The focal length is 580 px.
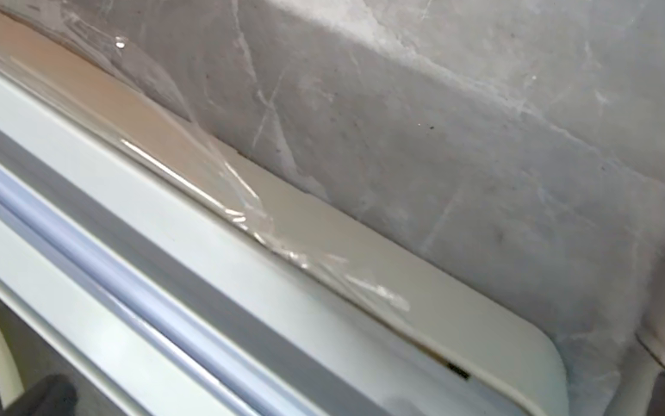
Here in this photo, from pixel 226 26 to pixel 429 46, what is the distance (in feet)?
0.26

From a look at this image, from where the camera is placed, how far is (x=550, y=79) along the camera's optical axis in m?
0.17

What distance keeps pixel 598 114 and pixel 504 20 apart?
3.8 centimetres

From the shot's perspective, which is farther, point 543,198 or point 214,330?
point 543,198

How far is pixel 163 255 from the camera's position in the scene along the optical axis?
145 millimetres

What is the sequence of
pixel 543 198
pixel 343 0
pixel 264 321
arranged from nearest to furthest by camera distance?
1. pixel 264 321
2. pixel 543 198
3. pixel 343 0

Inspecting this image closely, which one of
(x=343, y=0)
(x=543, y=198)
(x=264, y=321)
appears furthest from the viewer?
(x=343, y=0)

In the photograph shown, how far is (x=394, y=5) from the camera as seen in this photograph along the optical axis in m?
0.18

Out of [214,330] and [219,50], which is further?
[219,50]

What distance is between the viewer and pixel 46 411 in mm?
98

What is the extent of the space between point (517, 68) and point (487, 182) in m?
0.03

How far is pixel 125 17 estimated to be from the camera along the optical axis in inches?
8.93

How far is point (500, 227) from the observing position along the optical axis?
0.17m

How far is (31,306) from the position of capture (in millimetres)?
164

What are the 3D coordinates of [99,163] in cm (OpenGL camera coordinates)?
(-6.0, 1.2, -15.4)

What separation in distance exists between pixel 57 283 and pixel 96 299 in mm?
14

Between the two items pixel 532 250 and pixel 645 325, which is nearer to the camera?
pixel 645 325

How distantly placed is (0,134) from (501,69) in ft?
0.49

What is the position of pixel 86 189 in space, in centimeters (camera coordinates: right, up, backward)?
(-6.3, 0.6, -15.6)

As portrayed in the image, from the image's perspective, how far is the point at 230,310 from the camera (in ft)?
0.45

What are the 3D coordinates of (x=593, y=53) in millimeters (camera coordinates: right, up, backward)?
(77, 42, -161)

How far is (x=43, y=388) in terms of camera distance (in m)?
0.10

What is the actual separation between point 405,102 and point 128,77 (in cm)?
11.3
